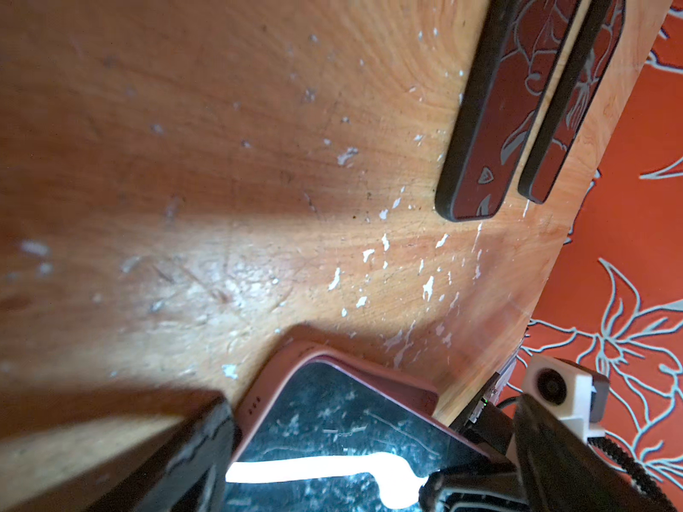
Determine whether the spot at (x=221, y=234) is positioned farther from the camera than the spot at (x=418, y=240).
A: Yes B: No
=> B
Tell me how far into the scene the screen located at (x=342, y=426) sits, measured from the camera.
A: 468 mm B: 303 mm C: 196 mm D: 127 mm
=> D
How far are the spot at (x=221, y=234) and the screen located at (x=342, y=426) from each other?
A: 50 mm B: 178 mm C: 26 mm D: 94 mm
=> D
Depth to the spot at (x=155, y=298), please.
A: 33 mm B: 73 mm C: 7 mm D: 15 mm
=> B
Quick one: the spot at (x=650, y=30) nearer the lens than the spot at (x=161, y=418)?
A: Yes B: No
=> B
